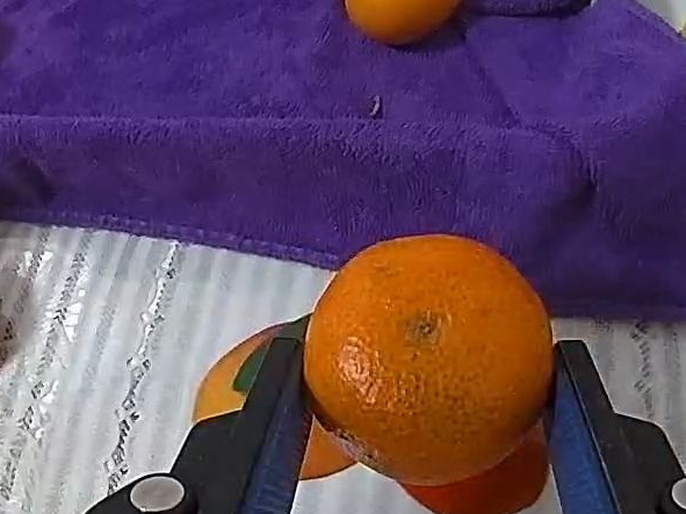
Exceeds 3.2 inches in width: the large mandarin at [426, 357]? Write can't see it for anything that's not in the picture.
No.
Find the purple towel. Give the pixel, then the depth in inches. Write can't see it for anything that's not in the picture.
[226, 85], 8.7 inches
